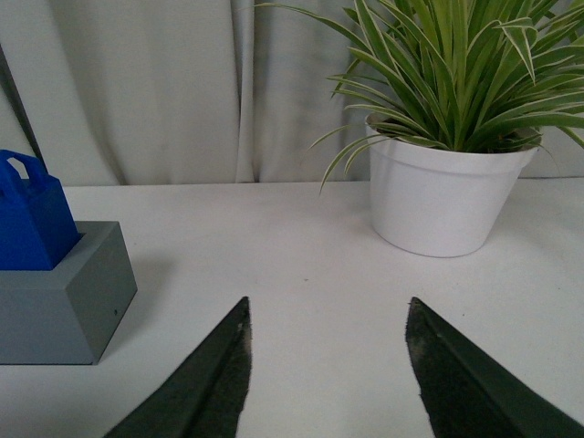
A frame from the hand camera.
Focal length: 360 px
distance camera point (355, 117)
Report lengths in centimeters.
approx. 54.4 cm
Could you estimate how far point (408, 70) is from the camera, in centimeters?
approx. 36.6 cm
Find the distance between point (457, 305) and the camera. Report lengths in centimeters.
approx. 34.8 cm
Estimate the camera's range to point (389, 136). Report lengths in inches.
approx. 14.4 in
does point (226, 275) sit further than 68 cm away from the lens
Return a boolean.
false
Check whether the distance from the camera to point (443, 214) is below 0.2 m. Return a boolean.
false
